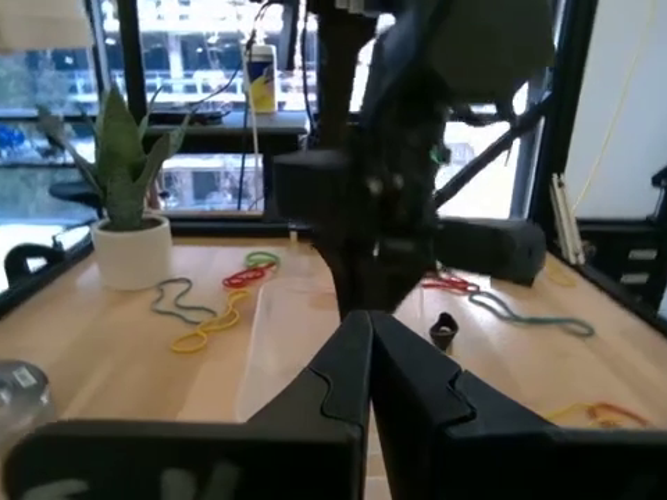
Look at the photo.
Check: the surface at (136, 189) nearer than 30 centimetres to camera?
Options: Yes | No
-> No
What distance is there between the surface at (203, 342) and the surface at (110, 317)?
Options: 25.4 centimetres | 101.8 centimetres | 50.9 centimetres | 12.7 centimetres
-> 12.7 centimetres
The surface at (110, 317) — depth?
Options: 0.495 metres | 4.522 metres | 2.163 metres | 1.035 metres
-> 0.495 metres
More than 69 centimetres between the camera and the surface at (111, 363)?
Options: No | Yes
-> No
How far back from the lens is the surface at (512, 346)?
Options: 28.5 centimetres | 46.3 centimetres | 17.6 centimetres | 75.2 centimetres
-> 46.3 centimetres
